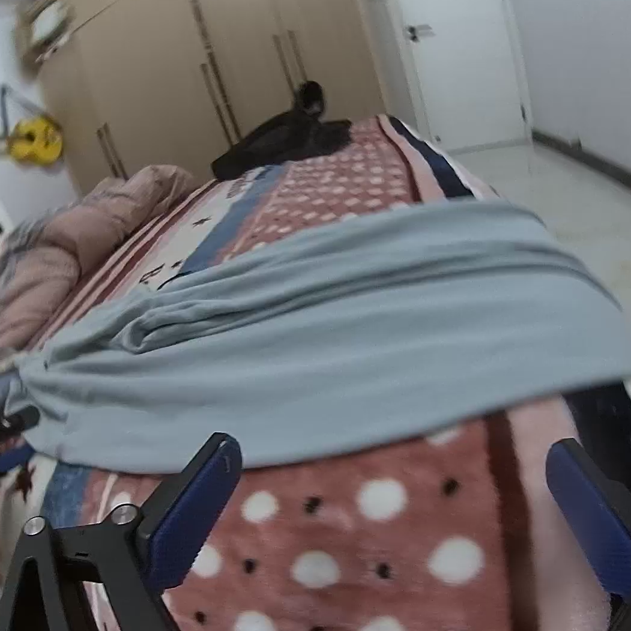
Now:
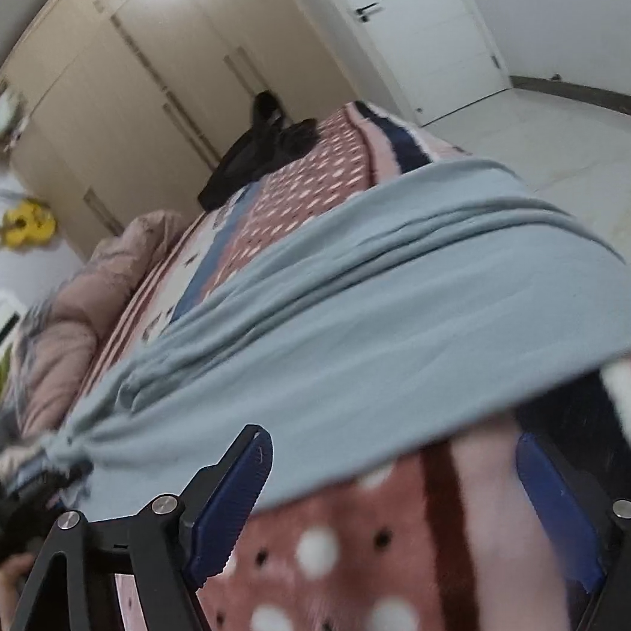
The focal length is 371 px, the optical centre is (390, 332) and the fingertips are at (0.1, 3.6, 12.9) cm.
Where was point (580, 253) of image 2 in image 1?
[595, 303]
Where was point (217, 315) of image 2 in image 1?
[252, 279]
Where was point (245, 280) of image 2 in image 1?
[283, 254]
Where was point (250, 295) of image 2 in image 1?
[292, 269]
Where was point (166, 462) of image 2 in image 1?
[186, 405]
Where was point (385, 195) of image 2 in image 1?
[433, 214]
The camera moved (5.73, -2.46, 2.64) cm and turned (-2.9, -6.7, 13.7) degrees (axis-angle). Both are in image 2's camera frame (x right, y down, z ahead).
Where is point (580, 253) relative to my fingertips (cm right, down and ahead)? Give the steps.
Same point in image 1: (595, 303)
Lens distortion: too large to triangulate
Depth ≈ 16.9 cm
Right of the camera ≈ 9.8 cm
Down from the camera ≈ -4.1 cm
Offset = (right, down, depth) − fingertips = (9.8, -4.1, 16.9) − (0.1, 3.6, 12.9) = (9.7, -7.7, 4.0) cm
Between the fingers? no
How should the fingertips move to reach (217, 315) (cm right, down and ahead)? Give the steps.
Same point in image 1: (252, 279)
Lens distortion: too large to triangulate
Depth ≈ 28.9 cm
Right of the camera ≈ -14.6 cm
Down from the camera ≈ -1.5 cm
Offset = (right, down, depth) − fingertips = (-14.6, -1.5, 28.9) − (0.1, 3.6, 12.9) = (-14.7, -5.1, 16.0) cm
Between the fingers? no
